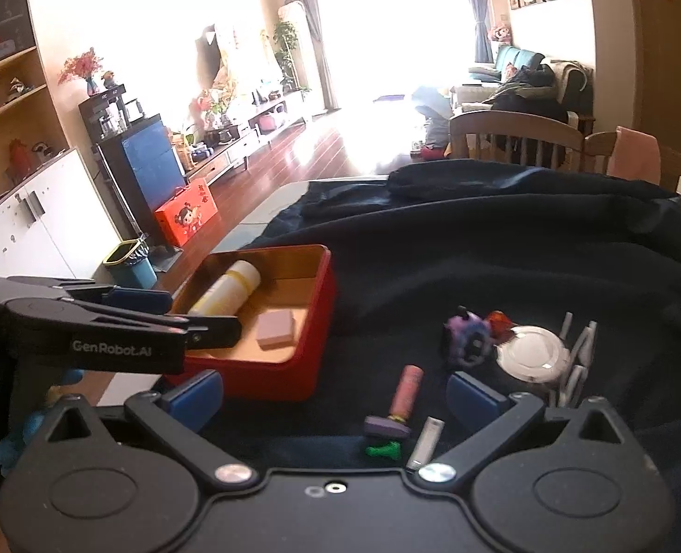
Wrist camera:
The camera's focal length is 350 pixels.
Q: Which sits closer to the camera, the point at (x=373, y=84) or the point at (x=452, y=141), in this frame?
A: point at (x=452, y=141)
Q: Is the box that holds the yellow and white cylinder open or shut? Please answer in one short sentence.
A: The box is open.
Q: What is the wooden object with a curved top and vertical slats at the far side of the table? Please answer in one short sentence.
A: It is a chair.
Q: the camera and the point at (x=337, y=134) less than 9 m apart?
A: yes
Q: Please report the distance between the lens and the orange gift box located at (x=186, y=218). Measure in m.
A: 2.29
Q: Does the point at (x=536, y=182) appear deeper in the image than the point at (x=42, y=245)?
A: no
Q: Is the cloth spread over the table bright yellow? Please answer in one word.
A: No.
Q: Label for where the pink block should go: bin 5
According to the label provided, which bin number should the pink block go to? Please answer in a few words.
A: Bin 5.
